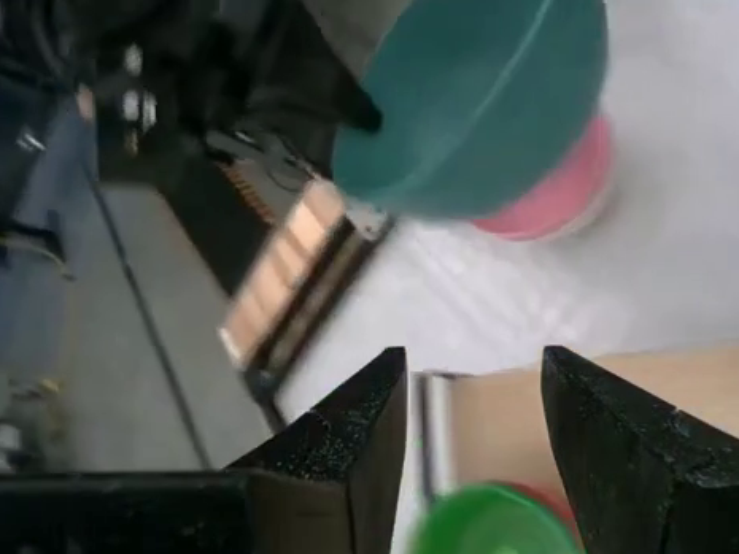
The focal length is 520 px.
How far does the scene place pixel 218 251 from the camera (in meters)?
2.586

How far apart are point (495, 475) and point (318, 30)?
0.285 m

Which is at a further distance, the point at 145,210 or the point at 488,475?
the point at 145,210

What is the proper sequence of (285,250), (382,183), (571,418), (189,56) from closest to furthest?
1. (571,418)
2. (189,56)
3. (382,183)
4. (285,250)

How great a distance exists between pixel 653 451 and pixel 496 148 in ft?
0.489

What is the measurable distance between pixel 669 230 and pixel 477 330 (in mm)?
208

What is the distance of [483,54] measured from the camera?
25.6cm

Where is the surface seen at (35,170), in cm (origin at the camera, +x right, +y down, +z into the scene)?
(-259.1, -83.4, 432.2)

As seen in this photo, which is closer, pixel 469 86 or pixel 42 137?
pixel 469 86

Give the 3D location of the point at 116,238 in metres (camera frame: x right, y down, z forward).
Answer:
(-1.615, -0.246, 3.512)

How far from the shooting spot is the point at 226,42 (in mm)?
240

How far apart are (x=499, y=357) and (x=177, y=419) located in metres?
2.376

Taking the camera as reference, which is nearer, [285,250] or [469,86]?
[469,86]

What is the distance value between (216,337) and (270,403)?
1.805 metres

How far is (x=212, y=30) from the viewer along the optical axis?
0.233 m

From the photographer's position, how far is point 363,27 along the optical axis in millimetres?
2156

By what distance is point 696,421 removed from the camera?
66 mm

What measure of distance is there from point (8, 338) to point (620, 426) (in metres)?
5.456

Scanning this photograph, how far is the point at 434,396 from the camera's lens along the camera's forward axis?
35.2 cm

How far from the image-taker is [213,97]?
0.865 feet

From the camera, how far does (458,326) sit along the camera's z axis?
548 millimetres

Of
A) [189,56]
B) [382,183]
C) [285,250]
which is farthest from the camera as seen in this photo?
[285,250]

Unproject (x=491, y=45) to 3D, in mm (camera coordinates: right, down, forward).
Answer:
(61, -116, 252)
